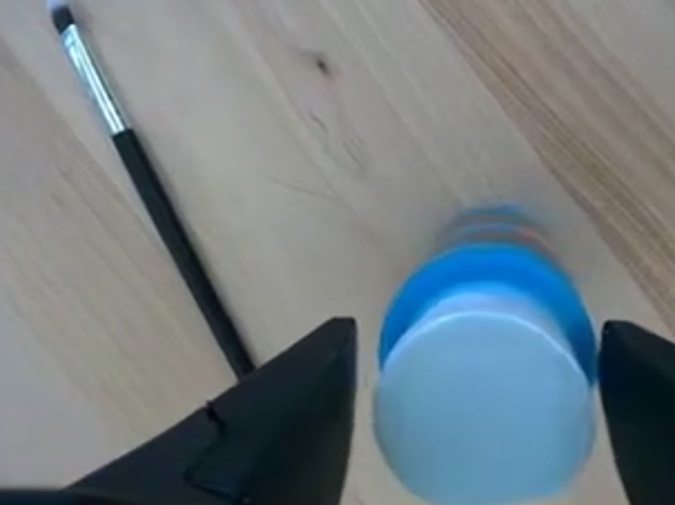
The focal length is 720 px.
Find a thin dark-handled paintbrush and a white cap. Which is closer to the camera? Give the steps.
Thin dark-handled paintbrush: pixel (152, 194), depth: about 19.0 cm
White cap: pixel (484, 421), depth: about 8.7 cm
Comparison: 8.7 < 19.0
Closer to the camera: white cap
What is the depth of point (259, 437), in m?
0.07
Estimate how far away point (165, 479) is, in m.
0.06
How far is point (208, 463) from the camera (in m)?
0.06
